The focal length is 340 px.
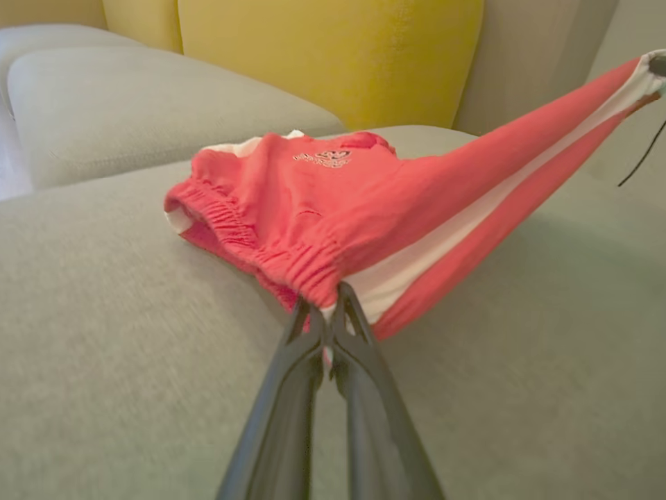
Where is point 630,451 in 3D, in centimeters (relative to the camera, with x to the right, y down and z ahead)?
(15.4, 10.4, 16.5)

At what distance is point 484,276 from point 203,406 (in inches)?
7.89

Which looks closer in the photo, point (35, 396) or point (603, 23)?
point (35, 396)

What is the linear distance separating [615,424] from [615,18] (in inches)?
40.83

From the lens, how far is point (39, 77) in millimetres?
759

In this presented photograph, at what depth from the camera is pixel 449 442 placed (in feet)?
0.490

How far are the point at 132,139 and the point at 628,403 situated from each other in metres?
0.618

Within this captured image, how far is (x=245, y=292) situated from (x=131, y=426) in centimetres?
8.7

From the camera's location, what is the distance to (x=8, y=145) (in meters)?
1.315

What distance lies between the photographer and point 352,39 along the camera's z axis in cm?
72.3

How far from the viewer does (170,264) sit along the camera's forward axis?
0.689 ft

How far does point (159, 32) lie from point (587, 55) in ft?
5.225

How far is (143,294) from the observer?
0.615 feet

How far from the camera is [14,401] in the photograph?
132 millimetres

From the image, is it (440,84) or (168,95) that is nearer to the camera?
(168,95)

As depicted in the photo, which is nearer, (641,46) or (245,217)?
(245,217)

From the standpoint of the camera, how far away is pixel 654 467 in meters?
0.162

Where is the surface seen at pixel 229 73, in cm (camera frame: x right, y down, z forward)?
(-28.9, -49.2, 95.0)

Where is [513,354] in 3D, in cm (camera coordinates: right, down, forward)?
(10.5, 6.1, 19.5)

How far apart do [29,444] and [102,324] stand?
0.061m

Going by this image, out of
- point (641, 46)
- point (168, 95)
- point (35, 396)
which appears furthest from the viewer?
point (641, 46)

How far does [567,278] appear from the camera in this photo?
265mm

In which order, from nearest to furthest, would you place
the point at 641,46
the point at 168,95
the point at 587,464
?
1. the point at 587,464
2. the point at 168,95
3. the point at 641,46
